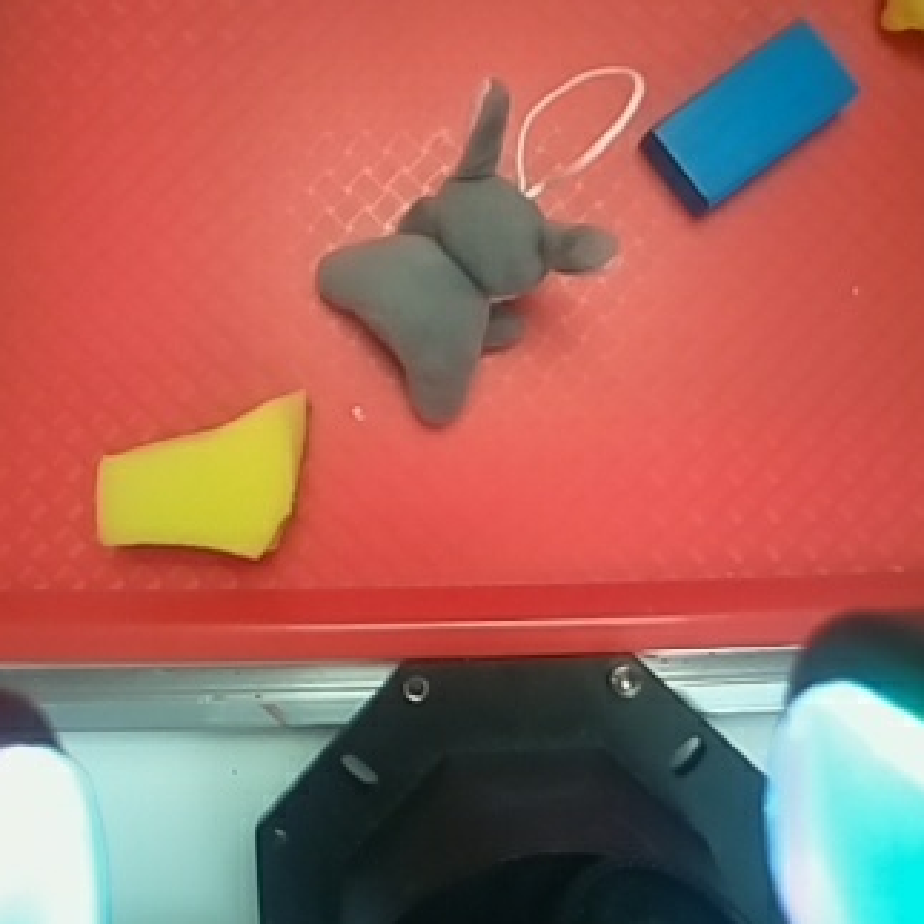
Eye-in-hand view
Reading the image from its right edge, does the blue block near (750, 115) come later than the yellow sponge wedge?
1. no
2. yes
1
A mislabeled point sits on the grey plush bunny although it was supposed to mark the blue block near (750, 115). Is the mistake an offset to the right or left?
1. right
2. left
2
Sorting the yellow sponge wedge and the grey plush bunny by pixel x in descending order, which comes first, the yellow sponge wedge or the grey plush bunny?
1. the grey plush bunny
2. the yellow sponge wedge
1
